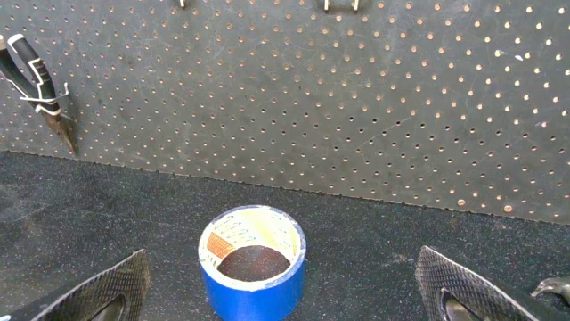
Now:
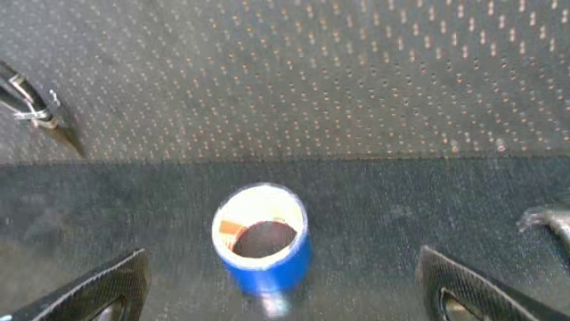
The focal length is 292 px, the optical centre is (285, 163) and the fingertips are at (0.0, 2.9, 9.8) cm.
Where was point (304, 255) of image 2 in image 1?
[296, 284]
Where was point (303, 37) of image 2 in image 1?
[326, 70]
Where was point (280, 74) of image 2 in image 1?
[297, 102]
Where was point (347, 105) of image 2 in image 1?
[358, 142]
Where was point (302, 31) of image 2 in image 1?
[326, 64]
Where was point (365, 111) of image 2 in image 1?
[375, 150]
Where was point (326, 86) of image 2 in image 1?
[340, 121]
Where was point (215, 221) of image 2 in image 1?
[203, 236]
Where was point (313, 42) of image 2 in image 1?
[335, 76]
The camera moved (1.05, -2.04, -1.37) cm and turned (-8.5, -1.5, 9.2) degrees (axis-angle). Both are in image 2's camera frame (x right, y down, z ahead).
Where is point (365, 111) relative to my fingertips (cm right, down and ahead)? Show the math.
Match in image 1: (375, 150)
Lens distortion: small
Corrected for the turn = (375, 150) rotated by (8.5, 1.5, -9.2) degrees = (379, 90)
Disparity in y = 90 - 111 = -21 px
Pixels from centre = 90 - 163 = -73 px
Depth = (focal length × move down - pixels from centre × move ahead) / disparity = (292 × (-2.04) - (-73) × (-1.37)) / (-21) = (-595.68 - 100.01) / (-21) = -695.69 / (-21) = 33.1 cm
Right of the camera = (x - centre x) × depth / focal length = (365 - 285) × 33.1 / 292 = 9.1 cm
Down from the camera = (y - centre y) × depth / focal length = (111 - 163) × 33.1 / 292 = -5.9 cm
From the fingertips = (right, down, depth) - fingertips = (9.1, -5.9, 33.1) - (0.0, 2.9, 9.8) = (9.1, -8.8, 23.3) cm
Between the fingers? no
